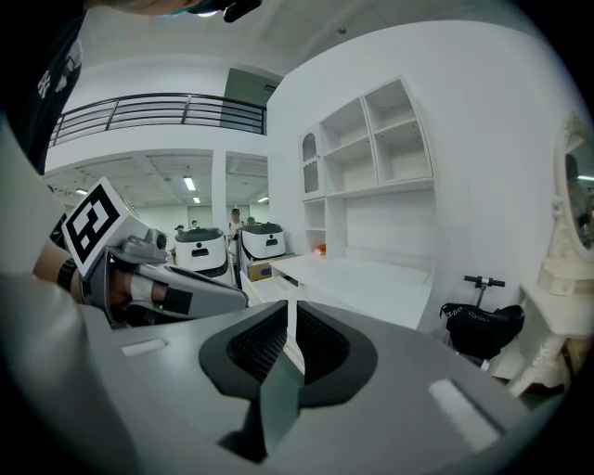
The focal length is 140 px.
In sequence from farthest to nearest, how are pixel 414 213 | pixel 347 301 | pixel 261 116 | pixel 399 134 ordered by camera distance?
pixel 261 116 > pixel 414 213 > pixel 399 134 > pixel 347 301

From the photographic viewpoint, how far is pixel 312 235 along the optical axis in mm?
1273

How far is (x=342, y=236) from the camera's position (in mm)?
1141

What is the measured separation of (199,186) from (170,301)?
4748 mm

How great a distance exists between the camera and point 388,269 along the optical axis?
2.541 feet

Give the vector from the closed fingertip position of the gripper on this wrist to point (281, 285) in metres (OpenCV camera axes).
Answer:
(-0.098, 0.332, 0.944)

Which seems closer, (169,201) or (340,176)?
(340,176)

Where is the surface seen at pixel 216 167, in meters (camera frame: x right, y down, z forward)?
(-1.248, -1.086, 1.940)

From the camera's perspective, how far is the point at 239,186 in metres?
4.20

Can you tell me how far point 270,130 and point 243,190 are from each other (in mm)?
2430

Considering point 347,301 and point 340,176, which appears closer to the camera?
point 347,301

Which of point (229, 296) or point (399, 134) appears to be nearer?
point (229, 296)

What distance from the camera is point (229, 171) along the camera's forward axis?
3043 millimetres

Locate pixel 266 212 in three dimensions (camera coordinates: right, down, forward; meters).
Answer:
(-0.959, -0.767, 4.646)

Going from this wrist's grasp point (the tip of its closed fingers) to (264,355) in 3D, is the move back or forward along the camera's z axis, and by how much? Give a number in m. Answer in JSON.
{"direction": "back", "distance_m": 0.028}

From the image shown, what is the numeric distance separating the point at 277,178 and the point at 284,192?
34.6 cm

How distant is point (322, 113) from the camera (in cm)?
116.6

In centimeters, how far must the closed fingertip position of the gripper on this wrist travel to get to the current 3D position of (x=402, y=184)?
77.9

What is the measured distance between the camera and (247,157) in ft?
7.64

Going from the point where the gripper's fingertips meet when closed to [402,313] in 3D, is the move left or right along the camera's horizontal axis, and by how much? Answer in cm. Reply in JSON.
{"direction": "right", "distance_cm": 38.0}

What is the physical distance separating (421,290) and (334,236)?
2.292 ft

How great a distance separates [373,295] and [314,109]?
1811 mm

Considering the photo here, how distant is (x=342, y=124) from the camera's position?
93.4cm

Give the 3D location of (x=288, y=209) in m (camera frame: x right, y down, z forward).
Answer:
(-0.099, -0.367, 1.922)

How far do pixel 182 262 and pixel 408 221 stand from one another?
188.6 cm

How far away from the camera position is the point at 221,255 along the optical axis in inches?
53.30

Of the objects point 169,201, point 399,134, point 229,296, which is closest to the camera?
point 229,296
